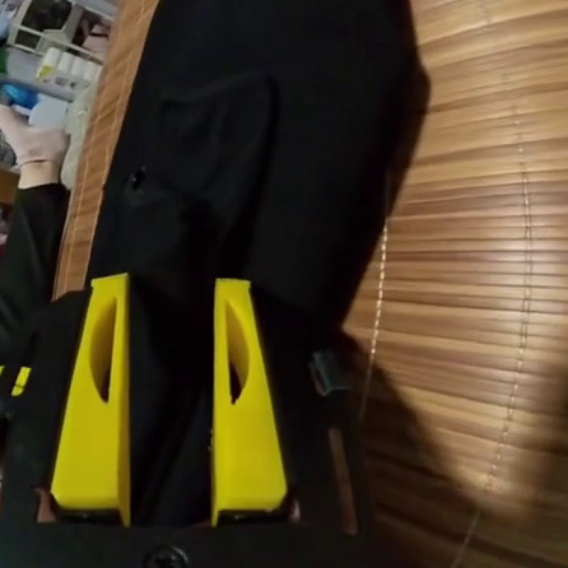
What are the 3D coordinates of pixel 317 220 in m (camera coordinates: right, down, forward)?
(0.016, -0.029, 0.167)

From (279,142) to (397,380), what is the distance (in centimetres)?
13.1

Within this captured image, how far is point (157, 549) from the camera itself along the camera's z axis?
0.043 metres

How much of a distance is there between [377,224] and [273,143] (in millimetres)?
68

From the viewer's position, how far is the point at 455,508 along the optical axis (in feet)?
0.448

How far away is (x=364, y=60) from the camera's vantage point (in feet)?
0.528

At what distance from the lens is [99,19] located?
1.855 metres

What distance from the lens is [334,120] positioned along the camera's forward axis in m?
0.164

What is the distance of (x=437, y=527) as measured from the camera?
0.138 meters

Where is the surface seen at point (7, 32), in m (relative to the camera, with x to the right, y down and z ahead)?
(-1.641, -1.711, 1.505)

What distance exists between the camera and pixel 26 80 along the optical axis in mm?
1790

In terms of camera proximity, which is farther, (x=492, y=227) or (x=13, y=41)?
(x=13, y=41)

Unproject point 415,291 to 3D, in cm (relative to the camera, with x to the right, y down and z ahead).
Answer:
(6.3, 0.3, 17.0)

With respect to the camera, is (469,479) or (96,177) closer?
(469,479)

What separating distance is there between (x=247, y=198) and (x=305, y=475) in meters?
0.143

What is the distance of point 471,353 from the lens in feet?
0.489

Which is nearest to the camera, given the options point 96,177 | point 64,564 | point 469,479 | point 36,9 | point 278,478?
point 64,564

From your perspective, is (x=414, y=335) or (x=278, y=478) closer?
(x=278, y=478)

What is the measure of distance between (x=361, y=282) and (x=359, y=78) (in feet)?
0.329

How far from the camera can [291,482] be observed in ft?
0.218

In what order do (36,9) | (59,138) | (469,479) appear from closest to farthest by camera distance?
(469,479), (59,138), (36,9)

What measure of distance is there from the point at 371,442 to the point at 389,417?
0.62 inches

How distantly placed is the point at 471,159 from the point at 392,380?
0.109 meters
